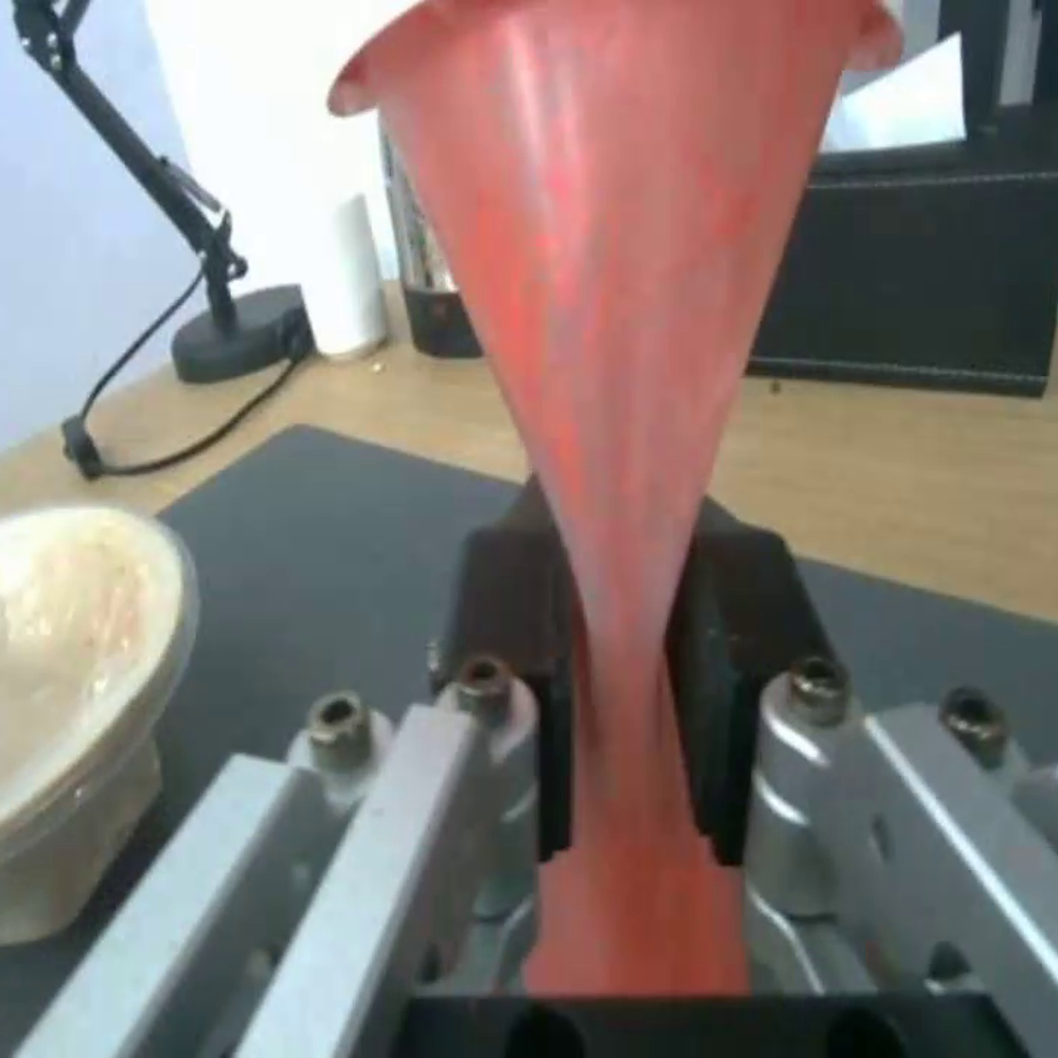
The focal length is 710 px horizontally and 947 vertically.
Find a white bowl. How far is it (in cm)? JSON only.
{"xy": [16, 656], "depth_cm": 29.8}
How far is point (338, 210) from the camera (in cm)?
57.8
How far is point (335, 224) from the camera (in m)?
0.576
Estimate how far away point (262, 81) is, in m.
0.846
